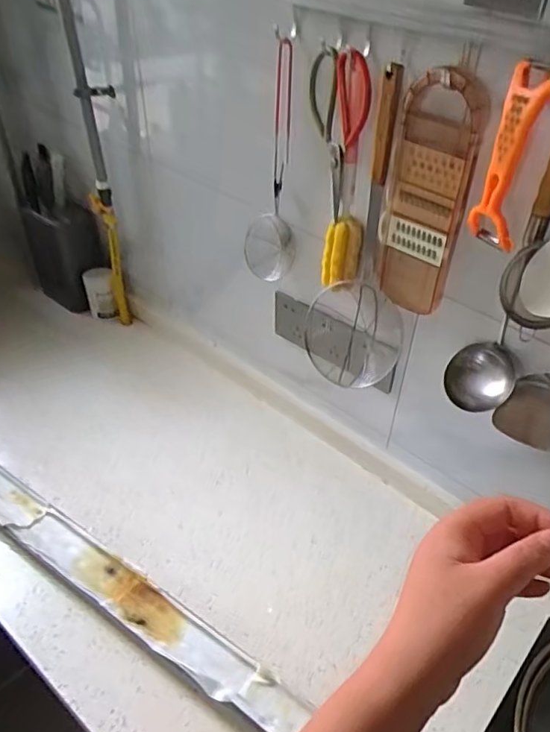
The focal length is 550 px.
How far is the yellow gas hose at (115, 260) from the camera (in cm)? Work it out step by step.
Opposite edges: (97, 194), (128, 325)
Actual span ≈ 29.7 cm
Span in pixels = √((128 - 97)² + (325 - 194)²) = 135 px
Depth = focal length · actual span / span in pixels = 550 · 29.7 / 135 = 121.0 cm
